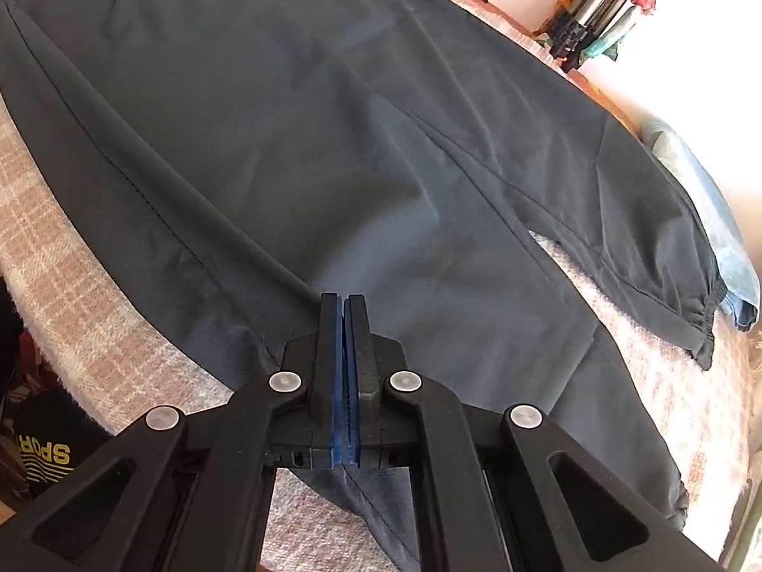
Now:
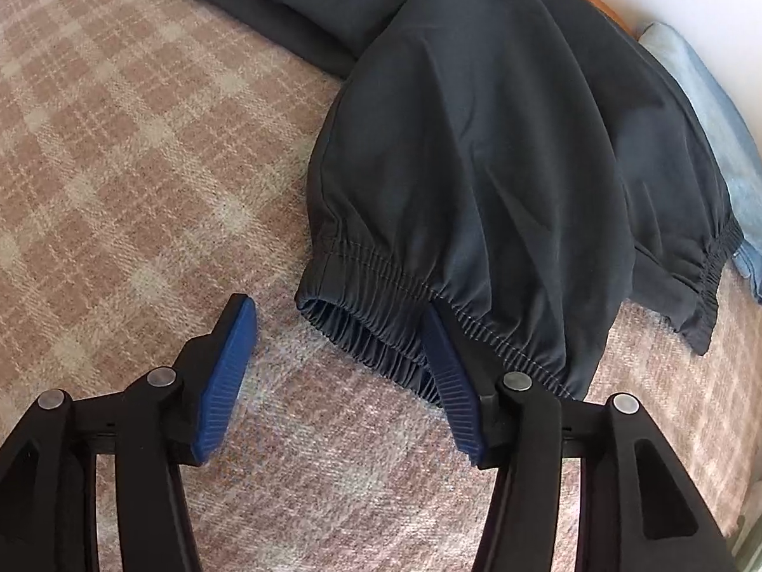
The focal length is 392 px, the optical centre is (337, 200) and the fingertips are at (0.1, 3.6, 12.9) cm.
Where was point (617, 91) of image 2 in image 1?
[654, 208]
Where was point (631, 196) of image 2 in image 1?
[663, 278]
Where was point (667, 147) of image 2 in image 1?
[681, 242]
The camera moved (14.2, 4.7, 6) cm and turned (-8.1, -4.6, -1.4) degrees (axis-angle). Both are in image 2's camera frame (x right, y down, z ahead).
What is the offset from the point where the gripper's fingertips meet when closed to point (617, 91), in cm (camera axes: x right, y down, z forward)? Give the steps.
Same point in image 1: (654, 208)
Lens distortion: too large to triangulate
Depth by eye ≈ 18.9 cm
Right of the camera ≈ 17.2 cm
Down from the camera ≈ -6.7 cm
Offset = (right, down, depth) − fingertips = (17.2, -6.7, 18.9) − (0.1, 3.6, 12.9) = (17.1, -10.3, 6.0) cm
Would the fingertips close on that exact spot? no
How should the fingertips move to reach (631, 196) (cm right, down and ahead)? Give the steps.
Same point in image 1: (663, 278)
Lens distortion: too large to triangulate
Depth by eye ≈ 18.0 cm
Right of the camera ≈ 17.0 cm
Down from the camera ≈ -0.2 cm
Offset = (right, down, depth) − fingertips = (17.0, -0.2, 18.0) − (0.1, 3.6, 12.9) = (16.9, -3.8, 5.1) cm
Would the fingertips close on that exact spot? no
